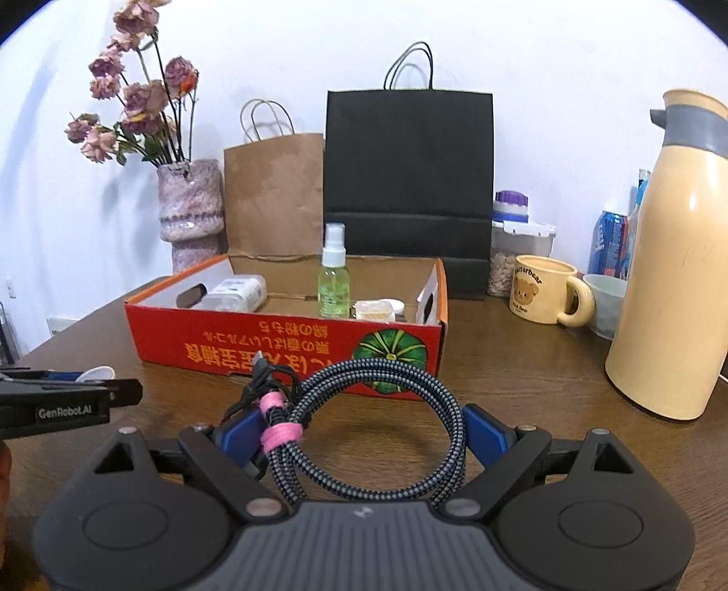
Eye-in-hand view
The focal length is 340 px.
(1) Given 200 millimeters, is pixel (331,270) nearer the camera than that? (Y/N)
Solution: N
(2) distance from camera to pixel (525,304)?
Solution: 428 millimeters
(3) Pixel (493,78) — depth?
Solution: 452 millimeters
